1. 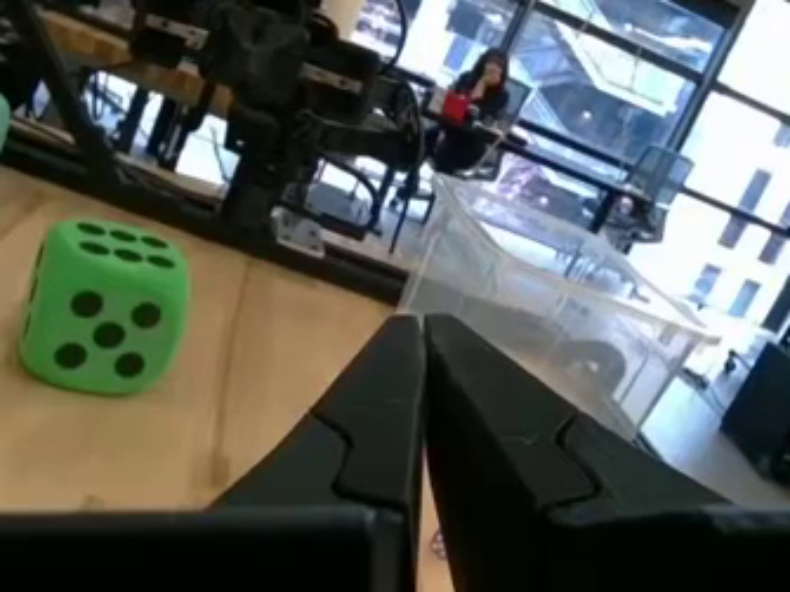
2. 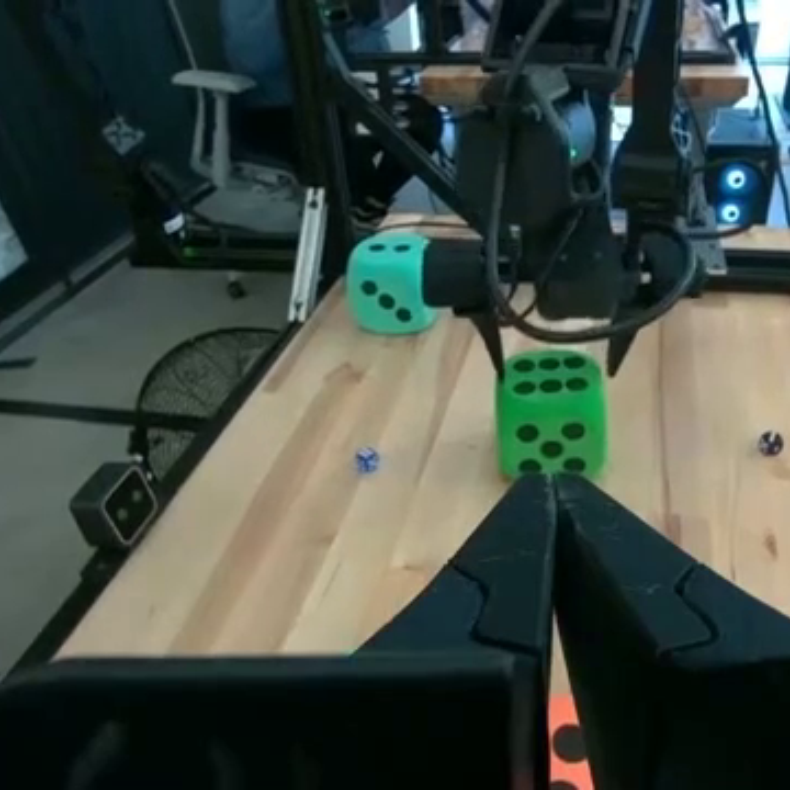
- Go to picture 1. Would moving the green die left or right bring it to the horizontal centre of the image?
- right
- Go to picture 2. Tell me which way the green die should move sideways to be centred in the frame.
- left
